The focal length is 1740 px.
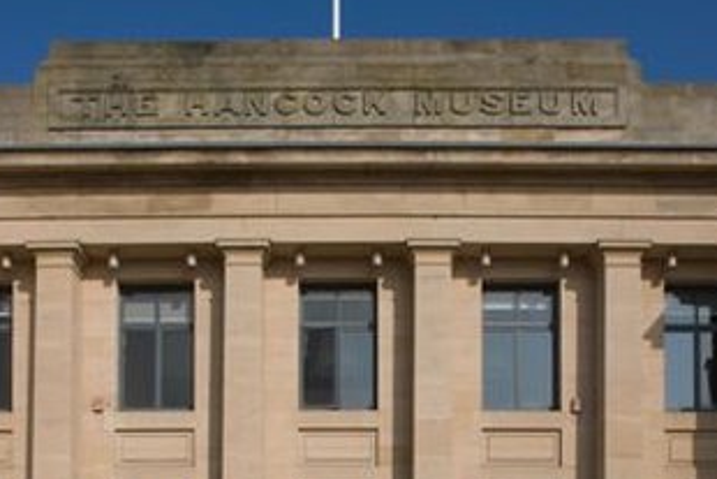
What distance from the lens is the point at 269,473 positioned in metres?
28.4

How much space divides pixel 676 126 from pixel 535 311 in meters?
3.84

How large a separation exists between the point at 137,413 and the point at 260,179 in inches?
173

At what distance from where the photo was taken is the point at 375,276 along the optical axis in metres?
29.0

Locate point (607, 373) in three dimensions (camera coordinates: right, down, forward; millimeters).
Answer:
(4050, 2186, 28336)

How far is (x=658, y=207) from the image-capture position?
1126 inches

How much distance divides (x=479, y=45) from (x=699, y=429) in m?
7.36

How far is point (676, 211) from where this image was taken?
28612mm

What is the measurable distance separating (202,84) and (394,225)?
395 centimetres

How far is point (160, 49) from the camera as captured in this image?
29.1m

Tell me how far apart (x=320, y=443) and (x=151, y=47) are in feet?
23.5

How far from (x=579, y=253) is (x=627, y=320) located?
54.6 inches

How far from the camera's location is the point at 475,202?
28527 millimetres

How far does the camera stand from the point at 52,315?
2835 centimetres

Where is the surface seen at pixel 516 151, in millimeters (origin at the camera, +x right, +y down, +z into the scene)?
(2553, -1414, 28160)

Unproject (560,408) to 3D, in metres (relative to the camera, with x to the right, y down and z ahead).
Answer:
(3.35, 2.80, 28.80)

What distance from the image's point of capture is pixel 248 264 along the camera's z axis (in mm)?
28422

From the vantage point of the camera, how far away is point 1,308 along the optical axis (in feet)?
96.0
